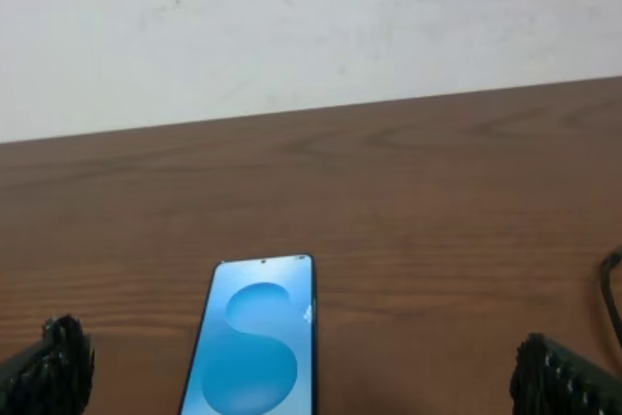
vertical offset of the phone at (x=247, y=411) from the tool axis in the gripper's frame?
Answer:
Go 148 mm down.
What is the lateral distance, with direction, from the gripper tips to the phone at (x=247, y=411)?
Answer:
It comes to 28 mm to the left.
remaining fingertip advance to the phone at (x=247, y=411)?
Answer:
That'd be 112 mm.
